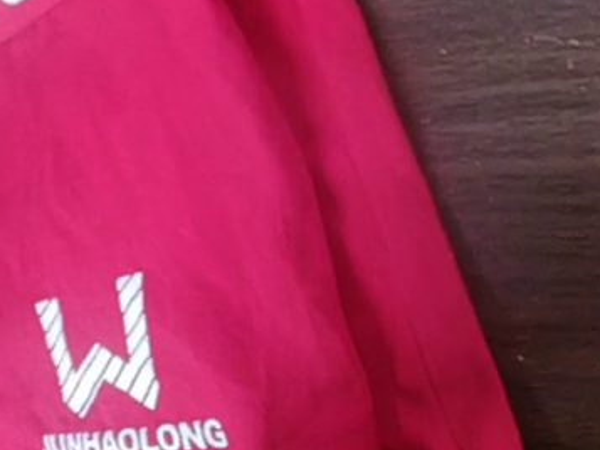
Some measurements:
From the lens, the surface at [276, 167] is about 100 mm away.
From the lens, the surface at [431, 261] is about 96 mm away.
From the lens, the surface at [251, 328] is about 105 mm away.
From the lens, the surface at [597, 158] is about 84 mm away.
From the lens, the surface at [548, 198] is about 89 mm away.
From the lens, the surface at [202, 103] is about 106 mm away.
